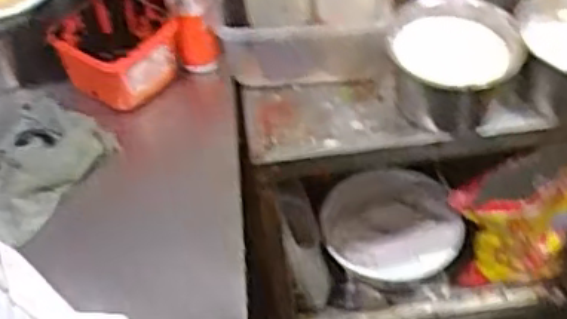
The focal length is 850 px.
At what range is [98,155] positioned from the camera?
3.233 ft

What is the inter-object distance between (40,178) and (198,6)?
10.50 inches

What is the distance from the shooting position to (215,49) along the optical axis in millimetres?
1037

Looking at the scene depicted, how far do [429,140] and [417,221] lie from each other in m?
0.354

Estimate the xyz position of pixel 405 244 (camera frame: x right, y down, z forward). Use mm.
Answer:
(185, 128, 1277)

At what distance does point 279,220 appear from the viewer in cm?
116.1

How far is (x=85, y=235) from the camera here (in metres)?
0.942

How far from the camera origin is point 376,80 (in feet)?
3.387

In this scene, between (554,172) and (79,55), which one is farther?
(554,172)

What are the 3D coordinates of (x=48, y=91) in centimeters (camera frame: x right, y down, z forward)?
(-28.5, -8.3, 106.8)

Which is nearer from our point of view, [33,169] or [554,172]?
[33,169]

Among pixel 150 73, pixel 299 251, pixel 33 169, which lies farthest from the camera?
pixel 299 251

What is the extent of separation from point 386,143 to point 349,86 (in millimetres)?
100

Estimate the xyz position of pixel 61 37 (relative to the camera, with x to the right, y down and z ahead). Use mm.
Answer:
(-260, -144, 1035)

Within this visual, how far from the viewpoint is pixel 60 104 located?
1.044 metres

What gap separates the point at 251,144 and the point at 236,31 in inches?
5.21

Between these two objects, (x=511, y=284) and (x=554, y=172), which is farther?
(x=511, y=284)

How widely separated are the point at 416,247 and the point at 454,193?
0.482 ft

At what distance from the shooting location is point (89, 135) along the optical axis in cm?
99.5

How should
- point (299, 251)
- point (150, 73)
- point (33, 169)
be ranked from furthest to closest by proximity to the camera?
1. point (299, 251)
2. point (150, 73)
3. point (33, 169)

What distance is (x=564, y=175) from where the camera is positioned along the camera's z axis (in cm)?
111.9

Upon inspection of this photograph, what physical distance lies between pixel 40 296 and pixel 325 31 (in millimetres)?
666

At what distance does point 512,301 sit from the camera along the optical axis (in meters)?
1.277
